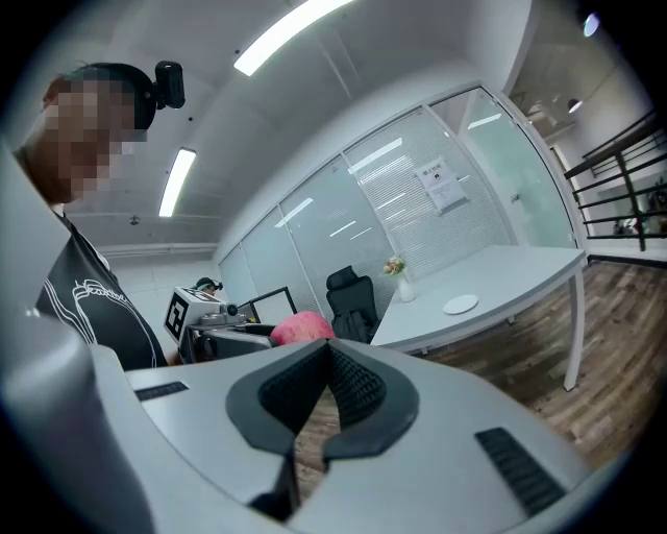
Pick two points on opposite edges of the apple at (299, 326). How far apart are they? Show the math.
True size ≈ 6.2 cm
Edge pixels: (271, 331), (327, 323)
Size in pixels = √((327 - 271)² + (331 - 323)²) = 57 px
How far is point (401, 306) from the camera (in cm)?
95.9
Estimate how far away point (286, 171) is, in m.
2.041
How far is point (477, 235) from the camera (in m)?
1.136
